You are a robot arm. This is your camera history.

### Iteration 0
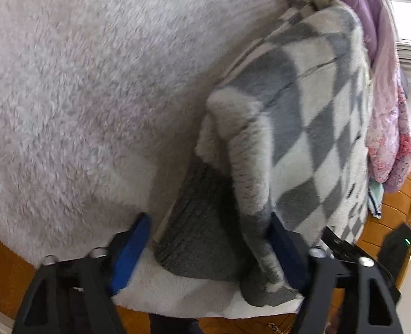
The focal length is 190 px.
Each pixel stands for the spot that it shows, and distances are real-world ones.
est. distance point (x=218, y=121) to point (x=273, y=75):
4 cm
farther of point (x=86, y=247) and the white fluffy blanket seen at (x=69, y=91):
point (x=86, y=247)
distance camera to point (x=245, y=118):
8 cm
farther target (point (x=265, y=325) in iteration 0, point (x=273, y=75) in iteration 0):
point (x=265, y=325) in iteration 0

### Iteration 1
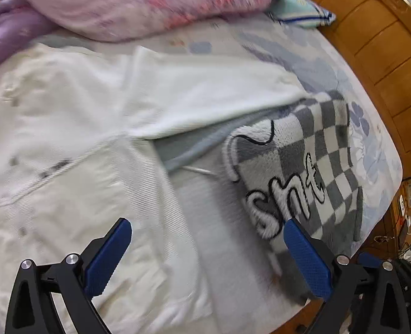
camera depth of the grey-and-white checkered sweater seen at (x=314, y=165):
25 cm
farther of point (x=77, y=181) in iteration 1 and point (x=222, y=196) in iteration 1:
point (x=222, y=196) in iteration 1
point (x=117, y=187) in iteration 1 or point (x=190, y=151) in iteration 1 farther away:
point (x=190, y=151) in iteration 1
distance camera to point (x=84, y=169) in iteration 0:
10 cm
